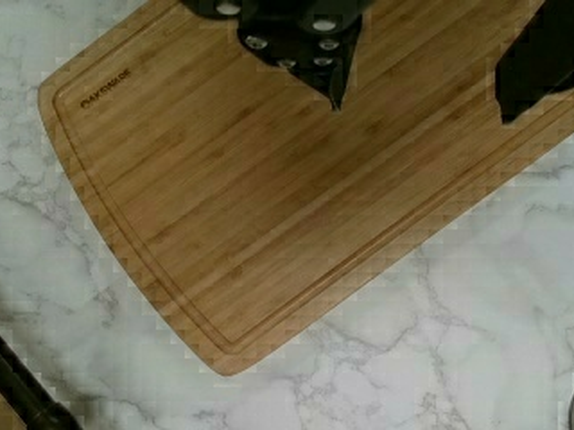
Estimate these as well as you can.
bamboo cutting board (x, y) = (286, 189)
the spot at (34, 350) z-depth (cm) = 47
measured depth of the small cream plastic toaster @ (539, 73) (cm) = Not in this picture
